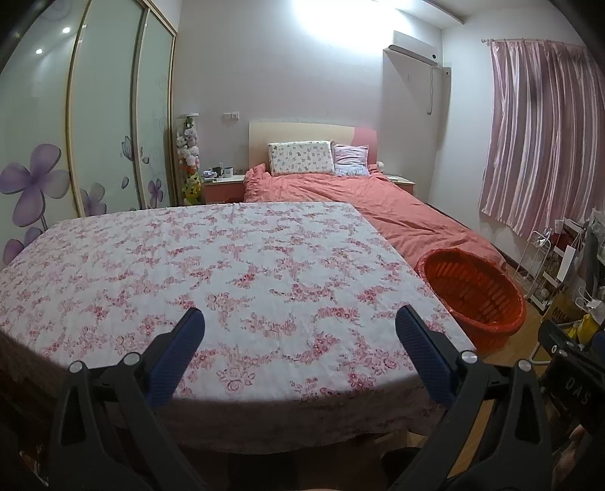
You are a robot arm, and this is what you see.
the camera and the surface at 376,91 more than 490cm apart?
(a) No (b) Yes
a

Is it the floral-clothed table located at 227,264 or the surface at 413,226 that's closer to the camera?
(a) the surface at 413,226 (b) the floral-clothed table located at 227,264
b

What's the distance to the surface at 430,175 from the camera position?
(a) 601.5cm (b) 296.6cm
b

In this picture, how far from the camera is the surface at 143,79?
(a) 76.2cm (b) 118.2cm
b

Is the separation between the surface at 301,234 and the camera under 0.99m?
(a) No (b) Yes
b

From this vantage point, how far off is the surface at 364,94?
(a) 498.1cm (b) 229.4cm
b

